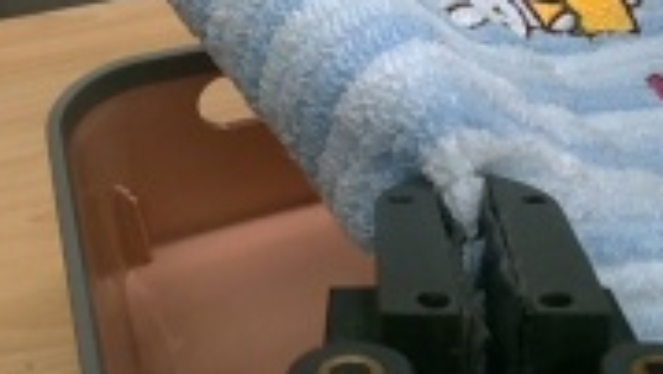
Who is nearer to the camera, pixel 101,253 or pixel 535,238?
Answer: pixel 535,238
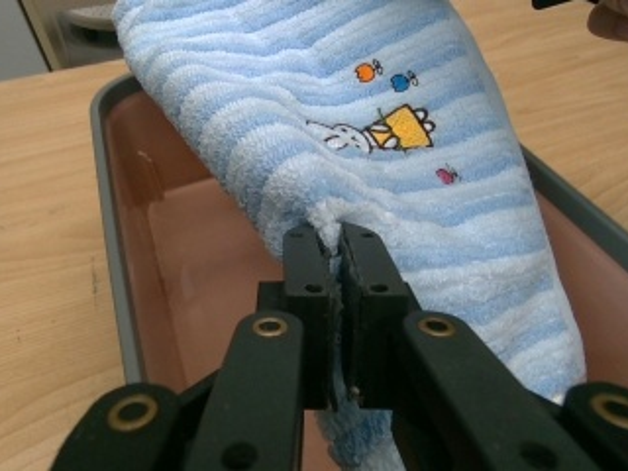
Who is nearer to the camera, pixel 71,234 or pixel 534,281?
Answer: pixel 534,281
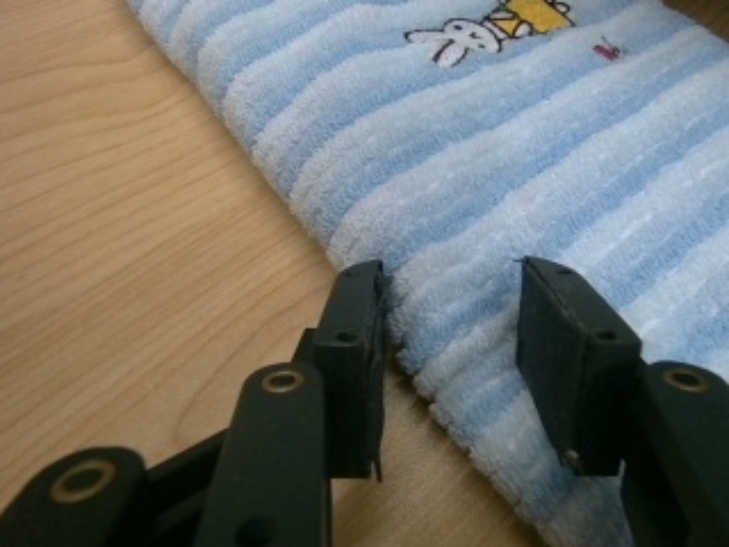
Who is nearer to the camera, pixel 342,44 or pixel 477,208?
Answer: pixel 477,208
